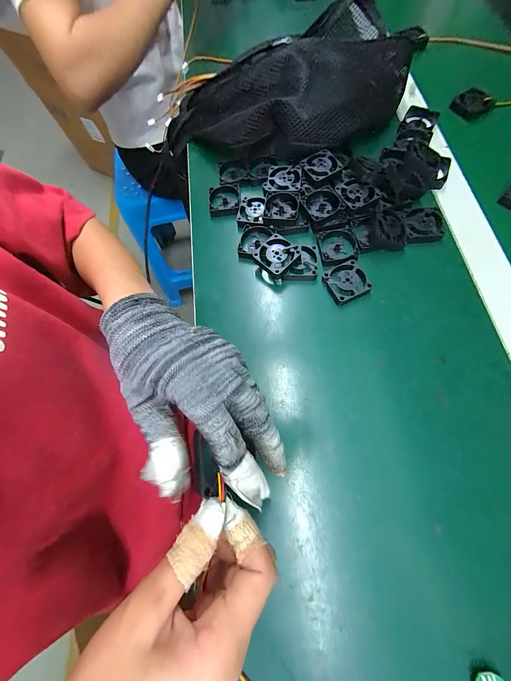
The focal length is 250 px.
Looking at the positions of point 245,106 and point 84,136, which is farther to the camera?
point 84,136

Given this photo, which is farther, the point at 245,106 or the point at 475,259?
the point at 245,106

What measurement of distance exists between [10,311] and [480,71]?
2.301 feet

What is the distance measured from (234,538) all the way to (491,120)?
0.566 m

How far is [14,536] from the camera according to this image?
0.164m

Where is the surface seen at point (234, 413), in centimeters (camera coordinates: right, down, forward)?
(-1.4, 4.6, 16.1)

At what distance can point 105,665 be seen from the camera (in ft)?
0.366

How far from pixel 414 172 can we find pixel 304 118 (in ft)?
0.469

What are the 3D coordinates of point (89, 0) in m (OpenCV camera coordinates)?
(-0.224, -0.459, 0.343)

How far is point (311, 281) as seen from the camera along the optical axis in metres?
0.285

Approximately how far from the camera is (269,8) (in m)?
0.500

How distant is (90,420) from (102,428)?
18 mm

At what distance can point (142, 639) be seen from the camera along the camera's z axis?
0.114m

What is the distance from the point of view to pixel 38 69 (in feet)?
3.415

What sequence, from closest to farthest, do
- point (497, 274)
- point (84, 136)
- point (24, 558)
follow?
point (24, 558) < point (497, 274) < point (84, 136)

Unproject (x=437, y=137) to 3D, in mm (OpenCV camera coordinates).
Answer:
(231, -259, 324)

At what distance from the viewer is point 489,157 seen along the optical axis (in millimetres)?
366

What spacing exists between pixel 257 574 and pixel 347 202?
338mm

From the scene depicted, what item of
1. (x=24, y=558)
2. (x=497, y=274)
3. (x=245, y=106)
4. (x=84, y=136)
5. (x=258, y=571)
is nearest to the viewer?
(x=258, y=571)

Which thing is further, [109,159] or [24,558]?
[109,159]

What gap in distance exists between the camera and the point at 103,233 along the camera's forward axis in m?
0.265

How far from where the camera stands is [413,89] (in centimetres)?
36.2

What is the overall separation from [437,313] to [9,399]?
0.369m
